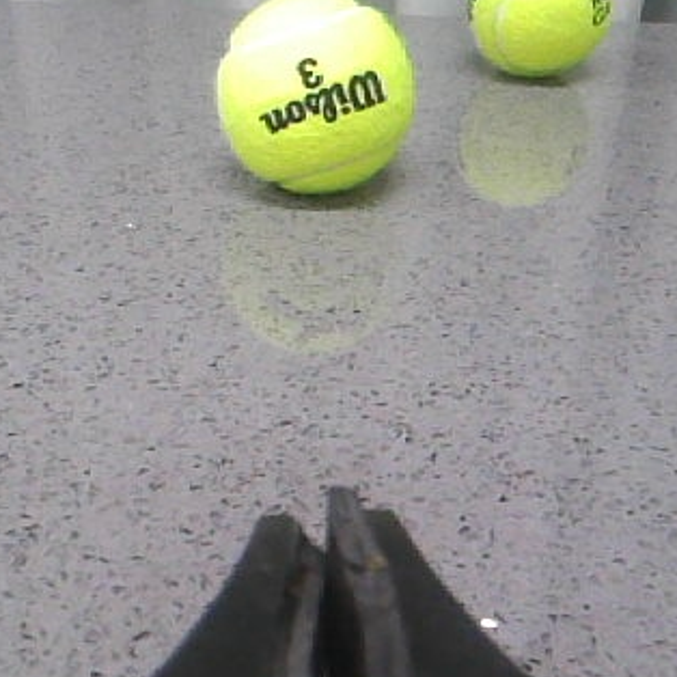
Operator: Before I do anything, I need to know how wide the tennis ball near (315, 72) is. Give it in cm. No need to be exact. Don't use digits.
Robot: seven centimetres
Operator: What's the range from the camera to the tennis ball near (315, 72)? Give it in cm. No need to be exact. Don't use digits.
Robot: thirty-four centimetres
